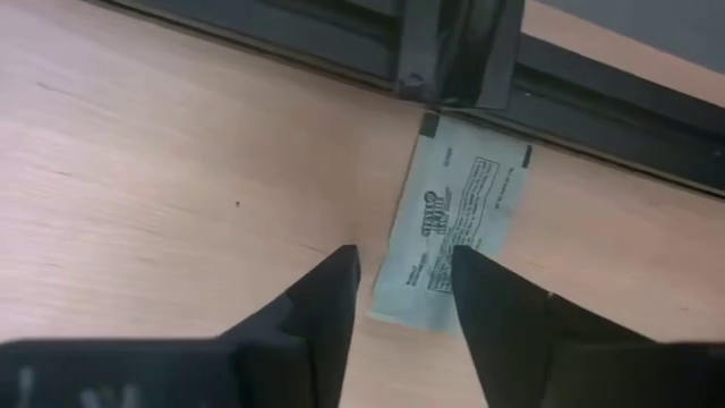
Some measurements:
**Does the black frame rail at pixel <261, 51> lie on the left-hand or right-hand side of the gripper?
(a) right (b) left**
b

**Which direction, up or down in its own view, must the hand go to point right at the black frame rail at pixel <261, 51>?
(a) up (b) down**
a

